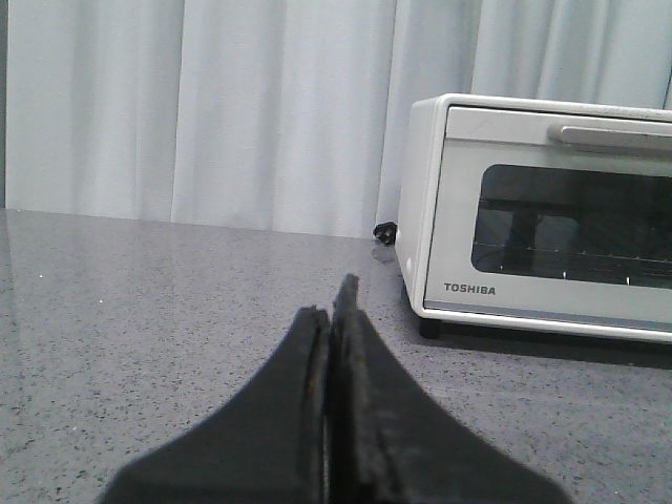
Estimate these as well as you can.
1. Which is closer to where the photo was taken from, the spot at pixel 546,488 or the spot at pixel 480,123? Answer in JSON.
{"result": "spot at pixel 546,488"}
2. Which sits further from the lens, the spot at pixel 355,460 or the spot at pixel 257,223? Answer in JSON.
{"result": "spot at pixel 257,223"}
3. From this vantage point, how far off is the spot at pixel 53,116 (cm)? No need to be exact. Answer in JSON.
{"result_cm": 76}
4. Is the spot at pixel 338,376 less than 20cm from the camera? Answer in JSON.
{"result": true}
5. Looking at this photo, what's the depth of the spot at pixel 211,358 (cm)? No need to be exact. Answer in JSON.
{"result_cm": 38}
